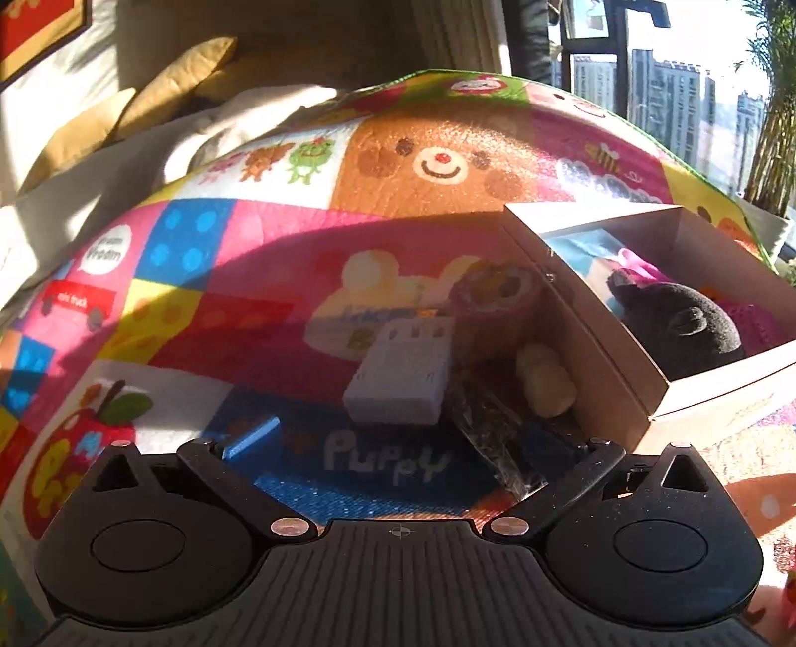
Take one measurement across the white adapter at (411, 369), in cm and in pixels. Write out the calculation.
True size ≈ 4.6 cm
Edges: (358, 368), (449, 371)
Apparent size = sqrt((449 - 358)^2 + (371 - 368)^2) = 91 px
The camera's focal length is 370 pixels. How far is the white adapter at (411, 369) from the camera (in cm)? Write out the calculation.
Distance from the camera = focal length * true size / apparent size = 370 * 4.6 / 91 = 18.7 cm
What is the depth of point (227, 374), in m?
0.233
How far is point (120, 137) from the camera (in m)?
0.695
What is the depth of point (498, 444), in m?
0.176
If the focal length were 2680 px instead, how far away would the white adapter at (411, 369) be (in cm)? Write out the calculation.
Distance from the camera = focal length * true size / apparent size = 2680 * 4.6 / 91 = 135.5 cm
